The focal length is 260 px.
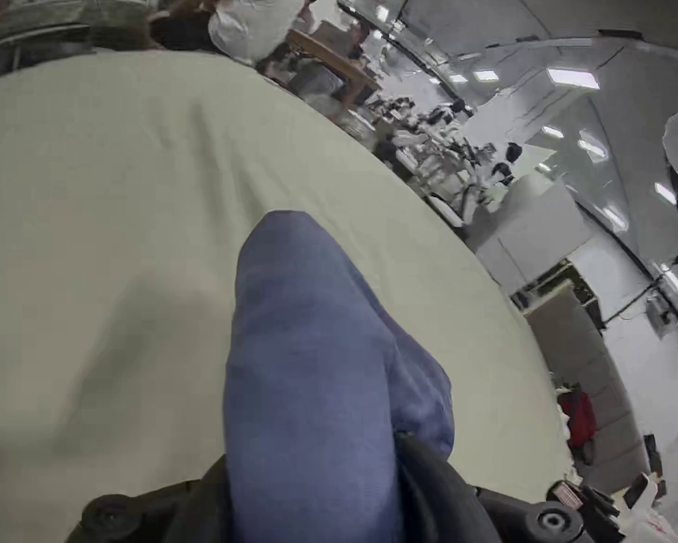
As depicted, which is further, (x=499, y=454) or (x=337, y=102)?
(x=337, y=102)

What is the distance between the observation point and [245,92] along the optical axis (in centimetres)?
53.6

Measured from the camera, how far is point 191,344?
135 mm

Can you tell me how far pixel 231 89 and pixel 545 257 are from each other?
3.85m

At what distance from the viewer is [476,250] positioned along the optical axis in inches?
123.59

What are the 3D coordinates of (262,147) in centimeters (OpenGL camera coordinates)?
(-11.5, 19.4, -37.3)

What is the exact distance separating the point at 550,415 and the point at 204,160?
112.3cm

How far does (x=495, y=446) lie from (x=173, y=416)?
0.40 m

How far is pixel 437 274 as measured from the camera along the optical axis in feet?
1.72

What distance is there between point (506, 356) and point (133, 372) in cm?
72.4

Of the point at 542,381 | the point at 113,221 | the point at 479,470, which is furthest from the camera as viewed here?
the point at 542,381

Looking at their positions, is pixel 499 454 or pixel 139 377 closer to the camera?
pixel 139 377

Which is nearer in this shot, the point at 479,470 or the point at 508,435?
the point at 479,470

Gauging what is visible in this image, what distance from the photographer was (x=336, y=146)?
2.196 feet

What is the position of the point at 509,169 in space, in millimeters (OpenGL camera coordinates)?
(1870, 1188, -2440)

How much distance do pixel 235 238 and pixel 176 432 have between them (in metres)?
0.16

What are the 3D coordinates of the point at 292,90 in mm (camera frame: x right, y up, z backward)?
(-366, 1499, -1858)

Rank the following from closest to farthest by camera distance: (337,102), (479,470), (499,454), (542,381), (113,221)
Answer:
1. (113,221)
2. (479,470)
3. (499,454)
4. (542,381)
5. (337,102)

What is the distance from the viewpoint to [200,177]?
23.5cm

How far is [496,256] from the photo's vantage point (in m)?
3.08

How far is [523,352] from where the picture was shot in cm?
76.2

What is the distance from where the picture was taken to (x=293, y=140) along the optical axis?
483mm

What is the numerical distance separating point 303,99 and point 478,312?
215.0 cm
